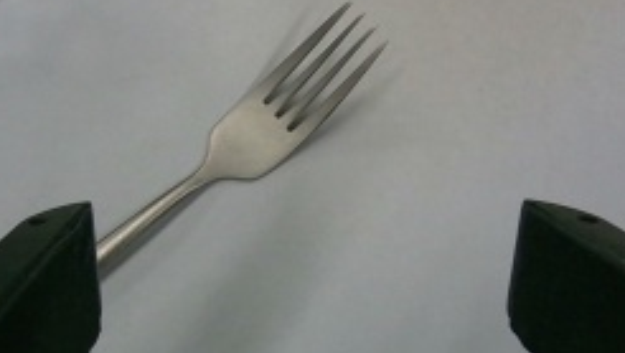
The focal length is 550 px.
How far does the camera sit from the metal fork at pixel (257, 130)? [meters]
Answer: Approximately 0.176 m
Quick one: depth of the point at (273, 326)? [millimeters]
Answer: Approximately 162 mm
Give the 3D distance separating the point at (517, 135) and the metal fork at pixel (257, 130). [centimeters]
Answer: Approximately 8.5 cm
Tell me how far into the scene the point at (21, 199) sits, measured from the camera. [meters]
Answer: Approximately 0.162 m
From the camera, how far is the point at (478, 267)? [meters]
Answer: Approximately 0.175 m
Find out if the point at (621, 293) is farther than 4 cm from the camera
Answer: Yes
